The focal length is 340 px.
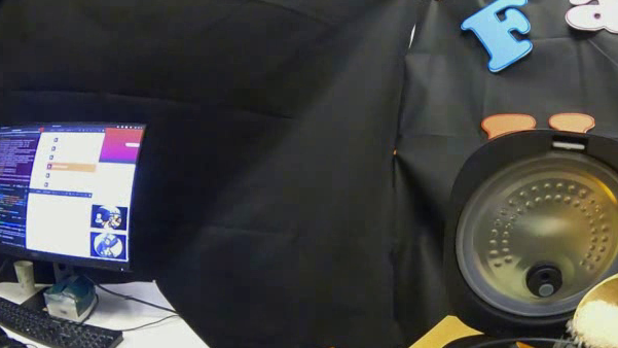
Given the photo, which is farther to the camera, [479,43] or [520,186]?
[479,43]

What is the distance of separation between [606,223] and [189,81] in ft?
2.824

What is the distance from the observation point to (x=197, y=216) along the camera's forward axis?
30.80 inches

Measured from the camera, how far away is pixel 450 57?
99.0 cm

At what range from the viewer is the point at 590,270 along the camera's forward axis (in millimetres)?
220

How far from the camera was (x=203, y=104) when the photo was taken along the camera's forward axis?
0.781 meters

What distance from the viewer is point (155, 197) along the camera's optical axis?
2.412ft

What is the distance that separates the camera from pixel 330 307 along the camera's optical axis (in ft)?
2.808

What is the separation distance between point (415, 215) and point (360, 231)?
0.563 ft

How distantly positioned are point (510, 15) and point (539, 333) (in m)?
1.081

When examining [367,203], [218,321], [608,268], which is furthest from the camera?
[367,203]

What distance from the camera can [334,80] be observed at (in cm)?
94.5

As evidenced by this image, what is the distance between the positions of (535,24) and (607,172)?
35.16 inches

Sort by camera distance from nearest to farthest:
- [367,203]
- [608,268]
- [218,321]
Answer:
1. [608,268]
2. [218,321]
3. [367,203]

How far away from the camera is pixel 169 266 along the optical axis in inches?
29.04

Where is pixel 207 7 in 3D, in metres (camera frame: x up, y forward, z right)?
(0.497, 0.750, -0.320)

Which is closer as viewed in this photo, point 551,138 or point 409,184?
point 551,138

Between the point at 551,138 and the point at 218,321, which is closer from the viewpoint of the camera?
the point at 551,138

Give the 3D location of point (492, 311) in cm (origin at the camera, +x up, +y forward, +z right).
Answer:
(-15.8, 26.2, 17.6)

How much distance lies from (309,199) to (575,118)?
75.4cm

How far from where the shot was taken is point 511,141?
9.14 inches

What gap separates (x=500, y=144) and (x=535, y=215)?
3.54 inches

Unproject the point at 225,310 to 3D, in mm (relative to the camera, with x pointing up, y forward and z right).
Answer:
(-377, 772, -243)
